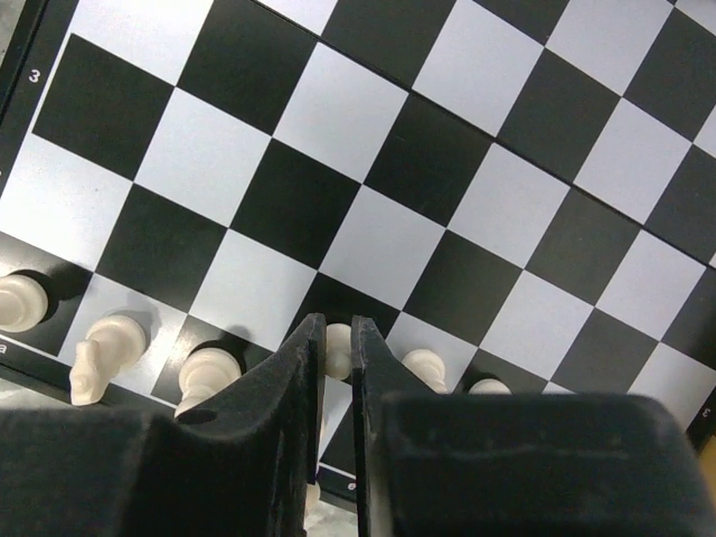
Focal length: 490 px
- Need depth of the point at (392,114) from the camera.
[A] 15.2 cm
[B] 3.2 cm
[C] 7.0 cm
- A
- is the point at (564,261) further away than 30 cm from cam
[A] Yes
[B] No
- B
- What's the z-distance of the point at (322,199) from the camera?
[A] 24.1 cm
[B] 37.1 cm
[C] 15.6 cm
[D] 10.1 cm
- C
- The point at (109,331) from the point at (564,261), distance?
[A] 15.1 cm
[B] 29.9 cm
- A
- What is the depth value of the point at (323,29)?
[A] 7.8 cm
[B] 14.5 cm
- B
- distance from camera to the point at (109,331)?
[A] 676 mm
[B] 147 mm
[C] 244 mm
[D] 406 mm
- B
